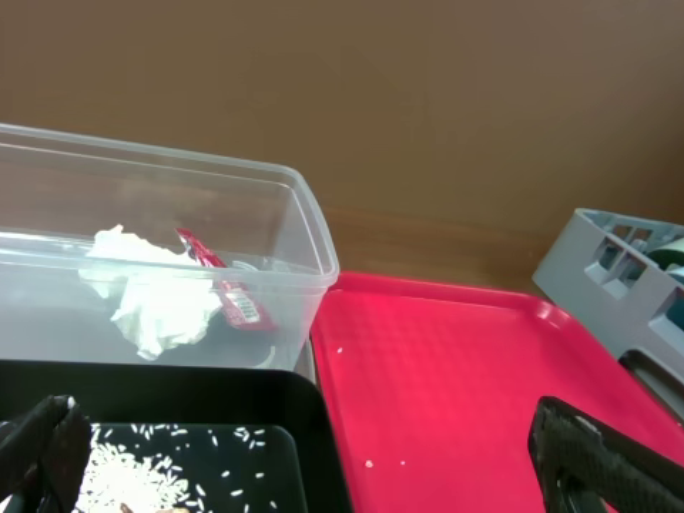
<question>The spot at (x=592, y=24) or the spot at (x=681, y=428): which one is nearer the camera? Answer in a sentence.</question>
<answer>Of the two, the spot at (x=592, y=24) and the spot at (x=681, y=428), the one nearest the camera is the spot at (x=681, y=428).</answer>
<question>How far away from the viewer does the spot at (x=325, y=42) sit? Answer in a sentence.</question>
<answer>In camera coordinates, the spot at (x=325, y=42) has a depth of 54.5 centimeters.</answer>
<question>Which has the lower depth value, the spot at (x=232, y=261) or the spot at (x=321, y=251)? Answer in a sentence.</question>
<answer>Weighing the spot at (x=232, y=261) against the spot at (x=321, y=251) for camera distance, the nearer is the spot at (x=321, y=251).</answer>
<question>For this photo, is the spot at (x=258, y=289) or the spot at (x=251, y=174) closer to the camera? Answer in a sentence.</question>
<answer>In the comparison between the spot at (x=258, y=289) and the spot at (x=251, y=174), the closer to the camera is the spot at (x=258, y=289).</answer>
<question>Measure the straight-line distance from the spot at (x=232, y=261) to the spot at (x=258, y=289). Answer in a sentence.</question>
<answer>distance from the spot at (x=232, y=261) to the spot at (x=258, y=289) is roughly 18.7 centimeters</answer>
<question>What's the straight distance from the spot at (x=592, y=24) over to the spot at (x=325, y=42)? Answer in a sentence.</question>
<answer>The real-world distance between the spot at (x=592, y=24) and the spot at (x=325, y=42) is approximately 35.0 centimeters.</answer>
